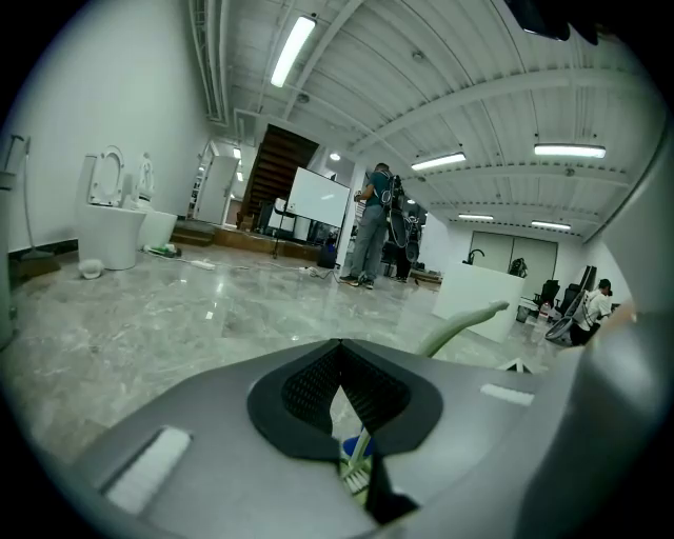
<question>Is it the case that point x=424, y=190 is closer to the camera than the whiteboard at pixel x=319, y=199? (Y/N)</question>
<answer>N.</answer>
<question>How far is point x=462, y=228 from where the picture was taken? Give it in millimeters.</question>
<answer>About 4912 millimeters.</answer>
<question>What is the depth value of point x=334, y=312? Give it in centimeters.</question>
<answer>About 100.3 centimeters.</answer>
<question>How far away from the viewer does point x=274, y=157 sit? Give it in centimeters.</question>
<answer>About 333.5 centimeters.</answer>
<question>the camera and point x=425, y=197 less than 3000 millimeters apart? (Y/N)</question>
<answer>N.</answer>
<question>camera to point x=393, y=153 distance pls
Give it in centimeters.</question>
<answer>About 313.2 centimeters.</answer>
